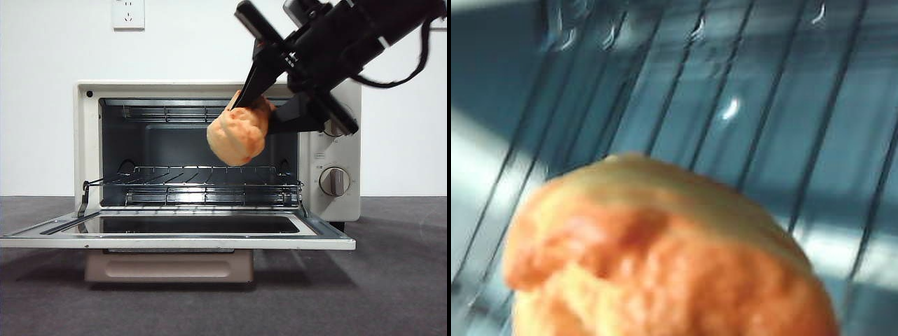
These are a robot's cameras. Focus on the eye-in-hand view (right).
Operator: Are the camera and the spot at [563, 91] less than 60 centimeters apart? Write 1 for yes and 0 for no.
Robot: 1
Operator: Find the distance between the spot at [615, 107] and the camera. A rough figure will do. Reply in plain English.
Robot: The camera is 34 centimeters from the spot at [615, 107].
Operator: Could you work out the distance between the spot at [675, 276] and the spot at [756, 290]? A rough figure will do. Reply in plain English.
Robot: Estimated: 1 centimeter.
Operator: The spot at [585, 75] to the spot at [667, 248], how far? A rough figure will do. Reply in plain English.
Robot: It's about 26 centimeters.
Operator: Tell me which of the spot at [585, 75] and the spot at [756, 290] sits nearer to the lens. Reply in plain English.
Robot: The closer one is the spot at [756, 290].
